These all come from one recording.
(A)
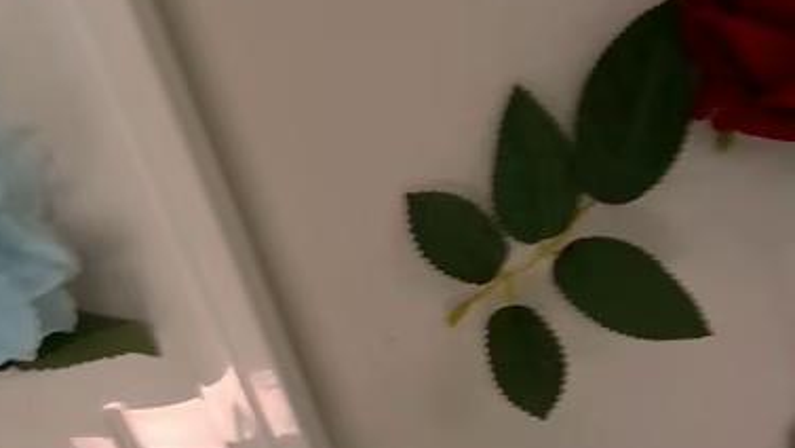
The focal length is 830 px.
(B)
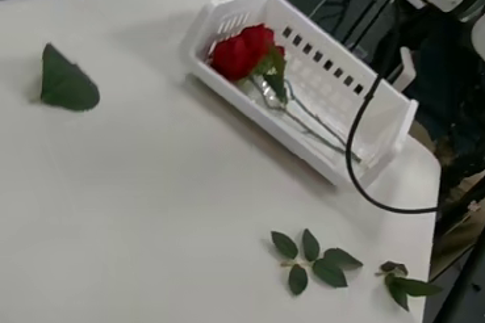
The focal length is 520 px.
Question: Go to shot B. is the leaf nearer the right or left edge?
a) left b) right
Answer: a) left

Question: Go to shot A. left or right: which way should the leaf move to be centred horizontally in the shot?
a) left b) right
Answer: a) left

